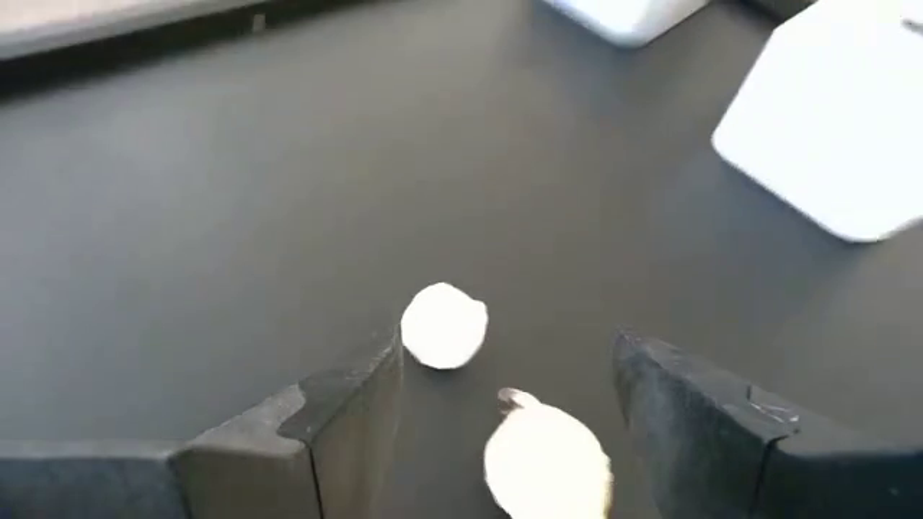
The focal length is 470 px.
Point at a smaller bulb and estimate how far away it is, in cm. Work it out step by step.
Position in the image: (443, 325)
Opposite edges: (405, 308), (481, 346)
Size in the image = √((481 − 405)² + (346 − 308)²) = 85 px
Physical size ≈ 3.7 cm
Distance from the camera = focal length × physical size / size in the image = 470 × 3.7 / 85 = 20.5 cm
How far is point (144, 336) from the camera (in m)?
0.187
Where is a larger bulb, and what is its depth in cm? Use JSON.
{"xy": [545, 462], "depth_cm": 16.7}
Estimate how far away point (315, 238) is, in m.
0.227
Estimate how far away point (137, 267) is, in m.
0.203
